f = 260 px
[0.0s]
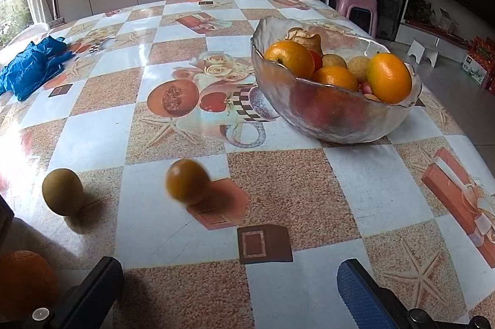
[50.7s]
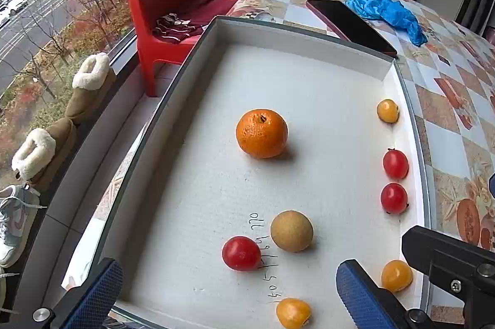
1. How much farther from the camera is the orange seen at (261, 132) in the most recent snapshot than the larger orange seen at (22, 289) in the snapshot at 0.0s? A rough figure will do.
0.10m
